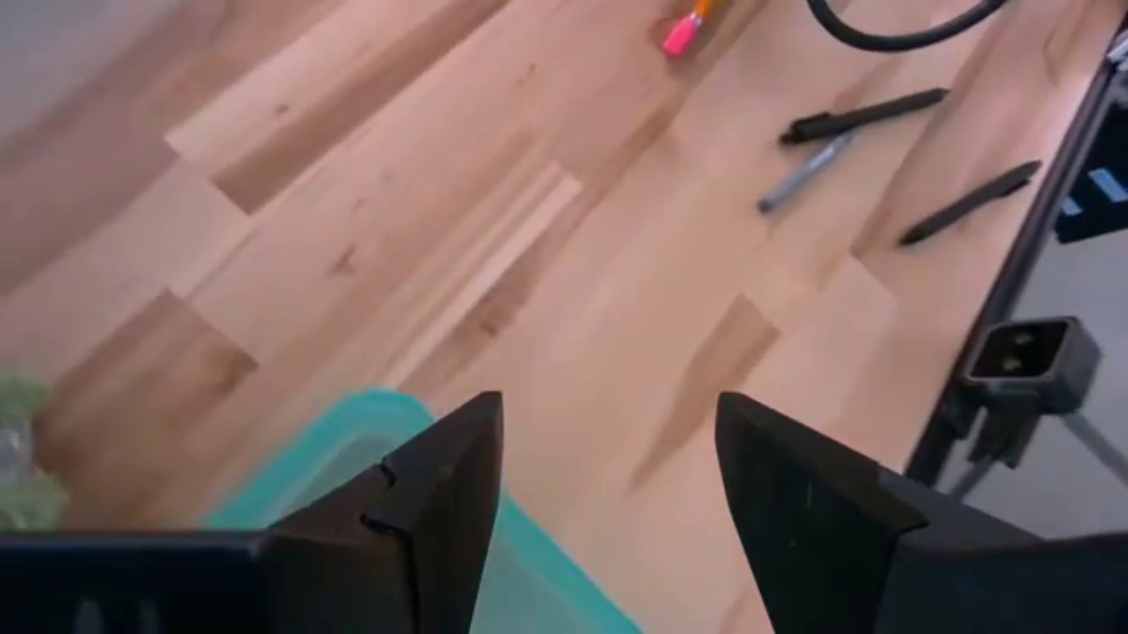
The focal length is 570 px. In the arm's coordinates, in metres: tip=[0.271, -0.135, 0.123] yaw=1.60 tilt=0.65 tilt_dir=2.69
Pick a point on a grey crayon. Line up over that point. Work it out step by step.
Grey crayon: at (801, 176)
Where the gripper would land: (479, 436)
Offset right in the picture ~ 0.171 m
Offset up in the picture ~ 0.142 m
Picture right, in the arm's axes = (cos(yaw), sin(yaw)) = (cos(1.60), sin(1.60)) = (-0.029, 1.000)
Picture up, in the arm's axes = (-sin(yaw), cos(yaw)) = (-1.000, -0.029)
Move = offset right * picture right + offset up * picture up = 0.171 * (-0.029, 1.000) + 0.142 * (-1.000, -0.029) = (-0.147, 0.167) m
New position = tip + move = (0.271, -0.135) + (-0.147, 0.167) = (0.124, 0.032) m
Length of the move = sqrt((-0.147)**2 + 0.167**2) = 0.222 m
Lined up to begin with (within 0.02 m)? 0.222 >= 0.02, so no
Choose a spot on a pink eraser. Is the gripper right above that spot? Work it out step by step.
Pink eraser: at (679, 37)
Where the gripper would land: (479, 436)
Offset right in the picture ~ 0.095 m
Offset up in the picture ~ 0.207 m
Picture right, in the arm's axes = (cos(yaw), sin(yaw)) = (cos(1.60), sin(1.60)) = (-0.029, 1.000)
Picture up, in the arm's axes = (-sin(yaw), cos(yaw)) = (-1.000, -0.029)
Move = offset right * picture right + offset up * picture up = 0.095 * (-0.029, 1.000) + 0.207 * (-1.000, -0.029) = (-0.210, 0.089) m
New position = tip + move = (0.271, -0.135) + (-0.210, 0.089) = (0.061, -0.046) m
Length of the move = sqrt((-0.210)**2 + 0.089**2) = 0.228 m
Lined up (within 0.02 m)? 0.228 >= 0.02, so no
